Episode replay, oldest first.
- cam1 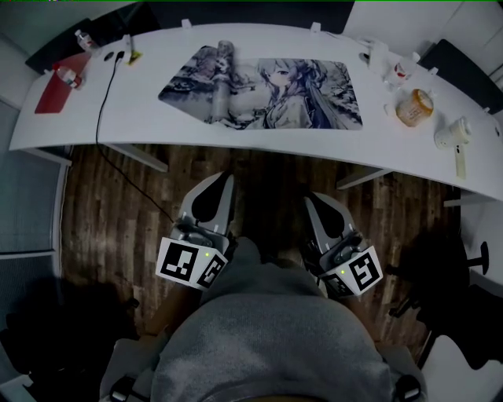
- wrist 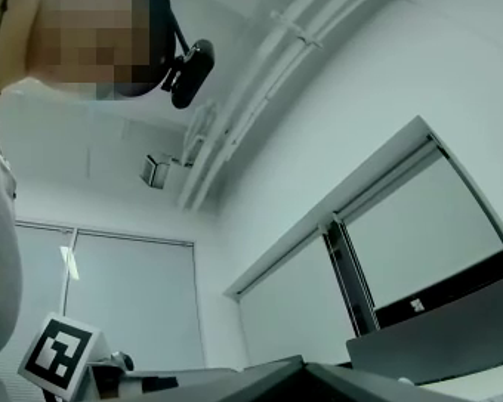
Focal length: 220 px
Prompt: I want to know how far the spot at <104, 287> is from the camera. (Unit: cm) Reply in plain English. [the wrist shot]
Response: Roughly 173 centimeters from the viewpoint.

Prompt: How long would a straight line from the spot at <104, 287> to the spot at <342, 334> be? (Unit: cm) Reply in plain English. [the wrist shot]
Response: 192 centimeters

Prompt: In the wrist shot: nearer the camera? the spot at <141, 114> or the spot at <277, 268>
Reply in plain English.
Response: I'd say the spot at <277, 268>.

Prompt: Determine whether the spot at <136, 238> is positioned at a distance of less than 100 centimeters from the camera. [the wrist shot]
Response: No.

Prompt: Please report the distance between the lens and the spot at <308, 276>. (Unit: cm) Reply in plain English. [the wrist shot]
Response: It's about 135 centimeters away.

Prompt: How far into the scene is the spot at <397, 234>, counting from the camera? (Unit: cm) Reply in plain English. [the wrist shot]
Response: I'd say 94 centimeters.

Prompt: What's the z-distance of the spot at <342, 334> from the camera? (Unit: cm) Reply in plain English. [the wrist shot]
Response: Looks like 100 centimeters.

